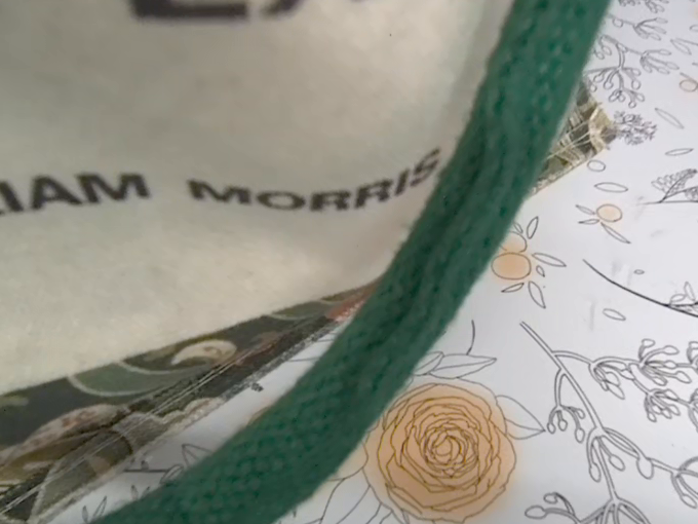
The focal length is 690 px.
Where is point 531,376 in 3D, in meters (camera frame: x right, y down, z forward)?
(0.053, 0.031, 0.192)

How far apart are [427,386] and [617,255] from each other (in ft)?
0.26

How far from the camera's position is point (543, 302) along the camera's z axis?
0.685 ft

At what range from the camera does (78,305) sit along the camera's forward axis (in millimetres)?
102

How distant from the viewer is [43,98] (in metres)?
0.07

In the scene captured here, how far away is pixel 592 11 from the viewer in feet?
0.25

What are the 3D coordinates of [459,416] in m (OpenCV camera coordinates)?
(0.031, 0.040, 0.186)

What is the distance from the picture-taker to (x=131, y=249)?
9.5 cm

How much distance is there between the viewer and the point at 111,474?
0.18 m

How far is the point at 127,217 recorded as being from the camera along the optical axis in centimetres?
9.0

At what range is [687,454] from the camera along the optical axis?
6.81 inches

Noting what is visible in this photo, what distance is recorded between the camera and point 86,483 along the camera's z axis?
181mm

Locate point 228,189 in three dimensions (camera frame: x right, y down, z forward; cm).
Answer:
(-1.4, -0.8, 8.8)
